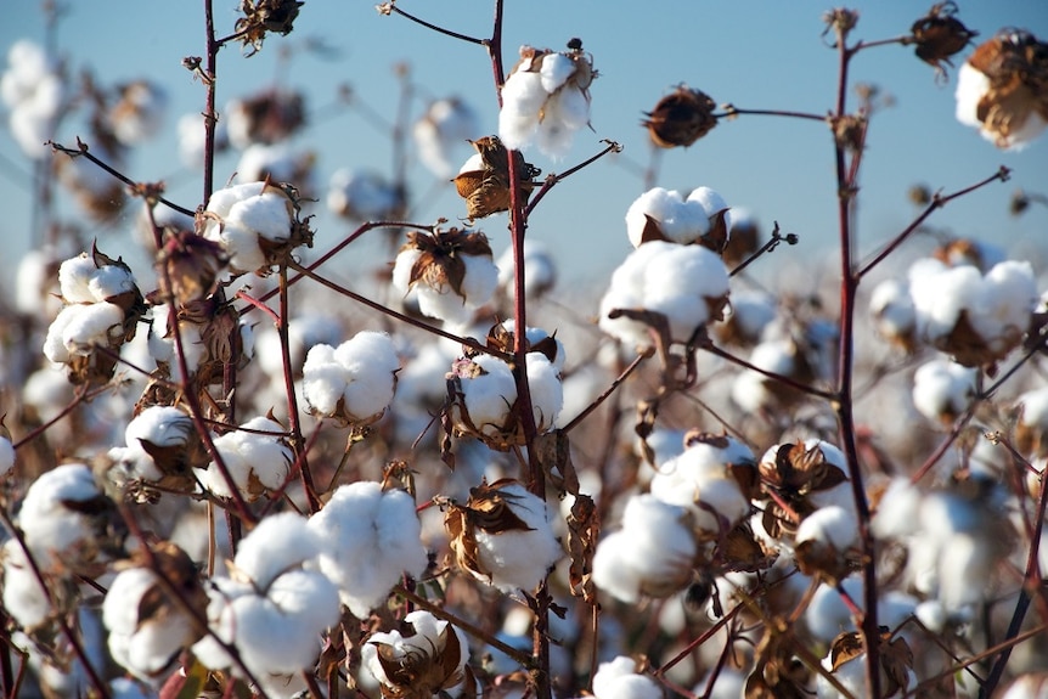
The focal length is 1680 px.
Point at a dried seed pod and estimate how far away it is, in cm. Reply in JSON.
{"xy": [681, 118], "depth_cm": 99.0}
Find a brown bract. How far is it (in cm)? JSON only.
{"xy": [482, 519], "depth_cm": 96.7}
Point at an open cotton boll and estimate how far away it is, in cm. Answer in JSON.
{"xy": [368, 542], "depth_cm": 89.2}
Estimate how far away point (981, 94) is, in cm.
92.7
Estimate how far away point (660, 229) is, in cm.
99.6
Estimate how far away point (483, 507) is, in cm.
96.8
